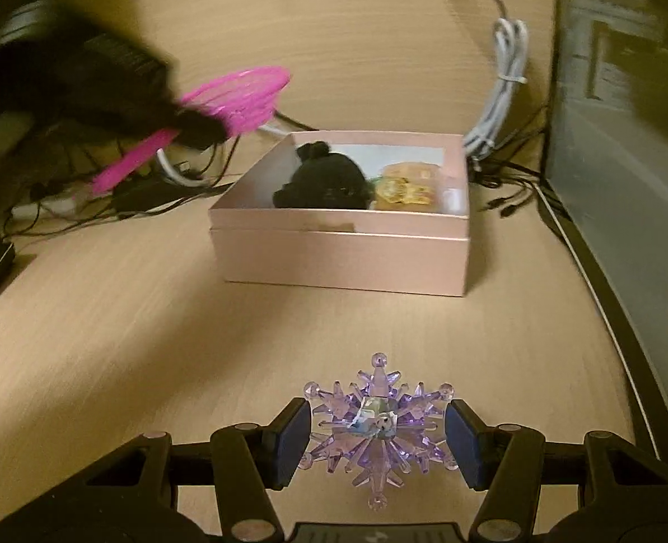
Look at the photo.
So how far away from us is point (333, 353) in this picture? 27.9 cm
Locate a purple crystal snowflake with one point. (377, 427)
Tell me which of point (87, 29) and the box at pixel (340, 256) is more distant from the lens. the box at pixel (340, 256)
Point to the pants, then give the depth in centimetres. no pants in view
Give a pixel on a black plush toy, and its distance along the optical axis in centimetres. (323, 180), 35.3 cm
